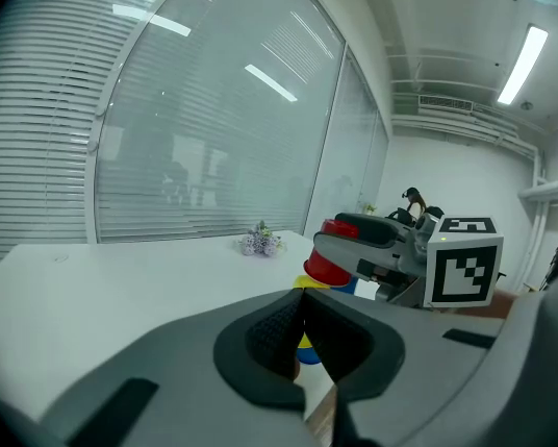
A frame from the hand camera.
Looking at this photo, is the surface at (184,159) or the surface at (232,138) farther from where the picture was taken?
the surface at (232,138)

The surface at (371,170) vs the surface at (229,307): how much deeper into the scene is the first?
roughly 1.845 meters

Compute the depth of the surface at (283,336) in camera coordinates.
roughly 0.084 meters

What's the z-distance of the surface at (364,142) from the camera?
roughly 1.506 meters

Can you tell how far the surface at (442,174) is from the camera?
roughly 1.836 meters

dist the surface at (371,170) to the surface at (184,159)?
roughly 2.242 meters

